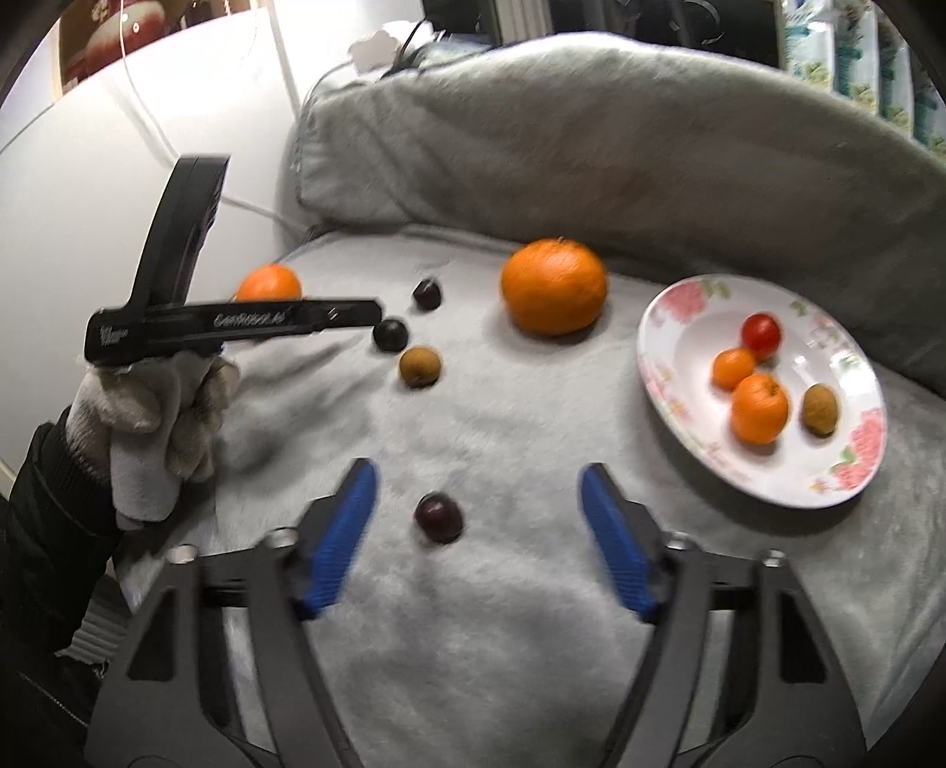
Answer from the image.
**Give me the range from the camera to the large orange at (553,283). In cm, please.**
21.1 cm.

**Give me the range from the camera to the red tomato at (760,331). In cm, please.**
17.8 cm.

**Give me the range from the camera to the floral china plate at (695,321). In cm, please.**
20.8 cm.

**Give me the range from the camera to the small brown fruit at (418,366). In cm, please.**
22.1 cm.

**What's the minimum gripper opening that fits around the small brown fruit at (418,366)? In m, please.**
0.026 m.

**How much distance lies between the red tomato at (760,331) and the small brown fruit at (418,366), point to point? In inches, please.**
8.7 in.

